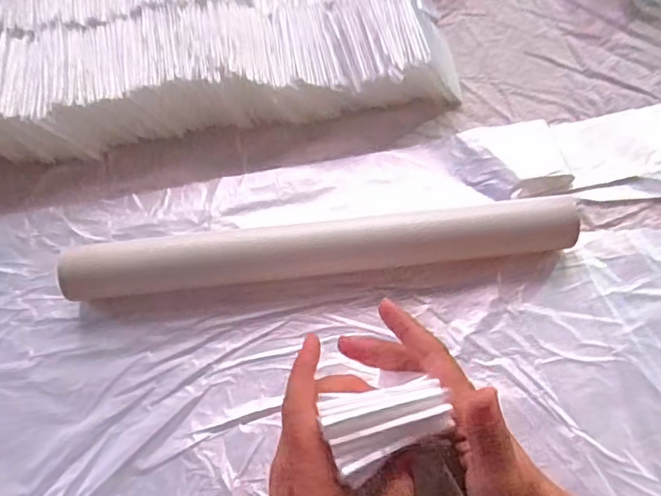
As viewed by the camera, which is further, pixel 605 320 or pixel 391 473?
pixel 605 320

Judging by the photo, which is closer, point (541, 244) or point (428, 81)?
point (541, 244)

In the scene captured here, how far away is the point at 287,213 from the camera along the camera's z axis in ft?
1.442

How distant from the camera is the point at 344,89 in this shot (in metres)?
0.458

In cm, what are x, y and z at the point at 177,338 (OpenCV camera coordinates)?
(-10.9, 6.4, 39.5)

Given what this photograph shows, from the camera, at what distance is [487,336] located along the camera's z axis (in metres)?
0.389

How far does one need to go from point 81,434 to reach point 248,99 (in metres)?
0.277

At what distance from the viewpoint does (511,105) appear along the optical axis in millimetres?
491

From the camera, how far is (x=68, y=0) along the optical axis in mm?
480

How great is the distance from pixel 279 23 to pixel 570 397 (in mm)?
367

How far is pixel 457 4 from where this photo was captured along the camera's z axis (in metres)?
0.551

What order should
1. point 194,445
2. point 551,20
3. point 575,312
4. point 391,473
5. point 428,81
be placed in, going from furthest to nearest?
1. point 551,20
2. point 428,81
3. point 575,312
4. point 194,445
5. point 391,473

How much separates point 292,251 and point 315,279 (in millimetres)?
28

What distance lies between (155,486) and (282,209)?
0.215 metres

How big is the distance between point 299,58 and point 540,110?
0.695 ft

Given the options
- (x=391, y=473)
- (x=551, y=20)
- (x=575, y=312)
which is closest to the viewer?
(x=391, y=473)

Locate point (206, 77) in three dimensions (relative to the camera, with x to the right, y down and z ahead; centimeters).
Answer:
(-9.7, -13.3, 43.5)

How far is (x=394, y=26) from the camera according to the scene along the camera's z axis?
0.465m

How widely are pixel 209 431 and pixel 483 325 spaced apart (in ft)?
0.652

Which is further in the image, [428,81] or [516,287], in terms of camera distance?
[428,81]

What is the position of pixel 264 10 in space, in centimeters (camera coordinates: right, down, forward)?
(-5.7, -20.4, 48.0)

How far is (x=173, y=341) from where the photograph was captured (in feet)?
1.292

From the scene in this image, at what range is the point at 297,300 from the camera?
40.6cm
